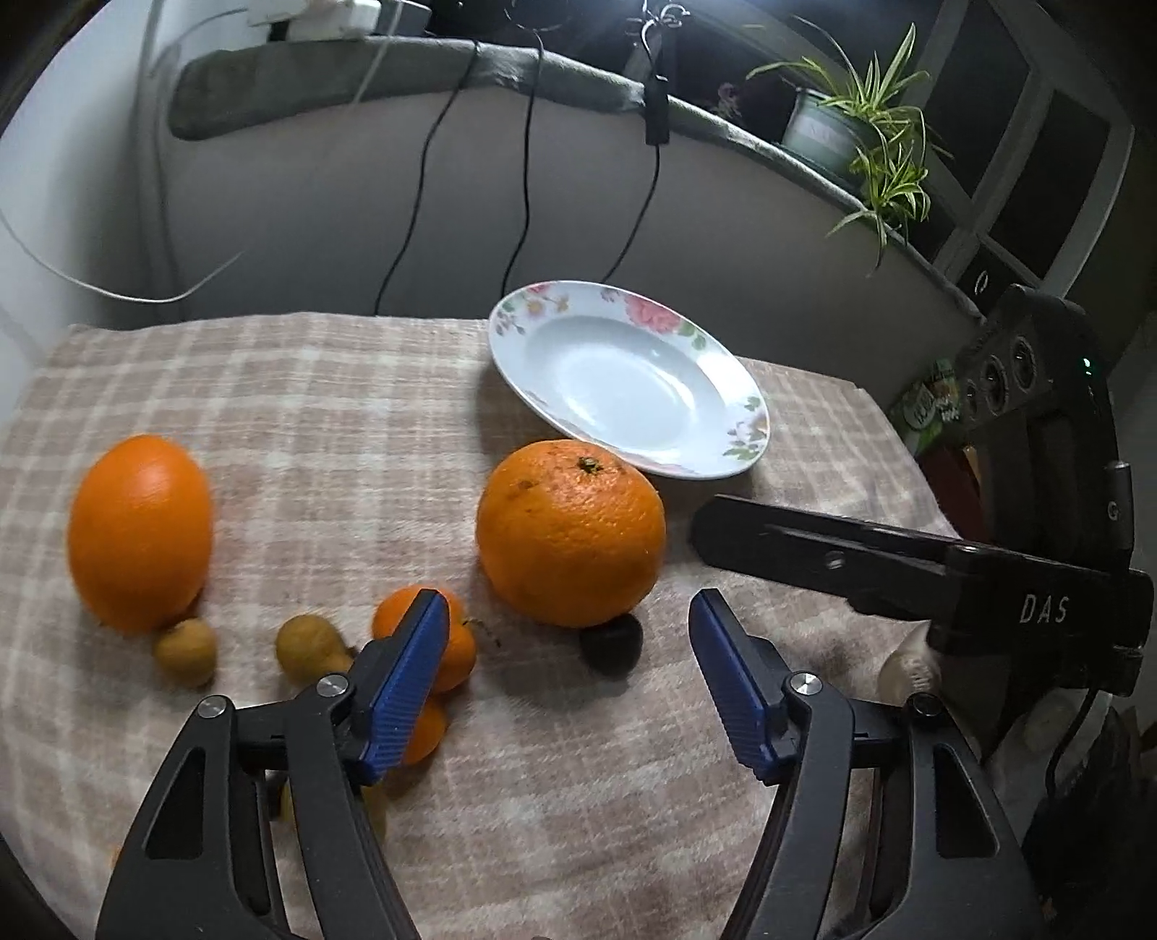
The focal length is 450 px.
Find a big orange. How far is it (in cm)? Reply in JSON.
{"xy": [572, 533], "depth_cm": 13.9}
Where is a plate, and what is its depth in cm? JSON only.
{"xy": [749, 442], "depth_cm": 23.8}
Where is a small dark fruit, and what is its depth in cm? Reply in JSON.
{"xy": [612, 644], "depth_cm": 15.8}
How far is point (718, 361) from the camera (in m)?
0.293
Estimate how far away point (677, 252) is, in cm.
41.3
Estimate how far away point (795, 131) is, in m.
0.384
